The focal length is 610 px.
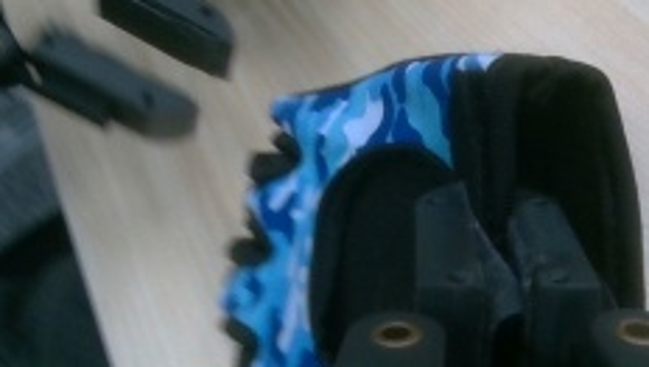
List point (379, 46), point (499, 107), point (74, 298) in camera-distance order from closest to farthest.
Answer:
point (499, 107) < point (379, 46) < point (74, 298)

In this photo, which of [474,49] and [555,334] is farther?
[474,49]

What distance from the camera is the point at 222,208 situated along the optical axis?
0.21 meters

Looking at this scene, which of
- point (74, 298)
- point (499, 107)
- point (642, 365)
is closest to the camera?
point (642, 365)

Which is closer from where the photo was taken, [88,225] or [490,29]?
[490,29]

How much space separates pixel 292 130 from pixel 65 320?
223 mm

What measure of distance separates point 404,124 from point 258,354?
7.7 cm

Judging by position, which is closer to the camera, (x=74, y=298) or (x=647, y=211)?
(x=647, y=211)

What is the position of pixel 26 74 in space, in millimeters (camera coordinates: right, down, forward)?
(-71, -26, 162)

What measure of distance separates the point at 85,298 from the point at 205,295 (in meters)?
0.17

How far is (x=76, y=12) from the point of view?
11.57 inches

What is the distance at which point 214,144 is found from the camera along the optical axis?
22.2 centimetres

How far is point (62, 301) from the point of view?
1.115 ft

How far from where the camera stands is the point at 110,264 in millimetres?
215

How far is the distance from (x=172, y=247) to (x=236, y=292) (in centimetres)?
4.3

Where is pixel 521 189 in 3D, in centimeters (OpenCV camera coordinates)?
(3.3, 0.1, 9.8)

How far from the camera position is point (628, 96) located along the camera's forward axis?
165mm

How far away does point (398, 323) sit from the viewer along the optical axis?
7.1 cm

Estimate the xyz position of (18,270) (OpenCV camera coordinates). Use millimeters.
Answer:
(-192, 56, 423)

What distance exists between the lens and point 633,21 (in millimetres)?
175

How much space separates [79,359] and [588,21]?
27.3cm

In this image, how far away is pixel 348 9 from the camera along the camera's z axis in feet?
0.74

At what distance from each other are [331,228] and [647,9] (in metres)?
0.13
